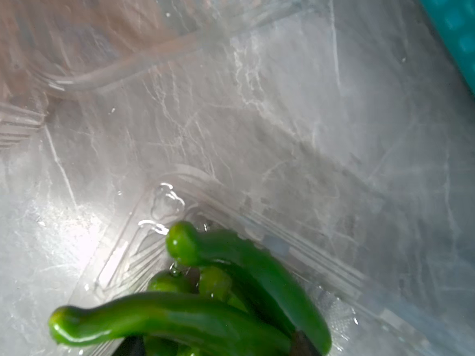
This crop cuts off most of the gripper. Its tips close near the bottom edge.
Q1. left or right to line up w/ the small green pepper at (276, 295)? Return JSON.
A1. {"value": "right"}

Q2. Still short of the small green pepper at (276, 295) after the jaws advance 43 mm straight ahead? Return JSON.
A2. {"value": false}

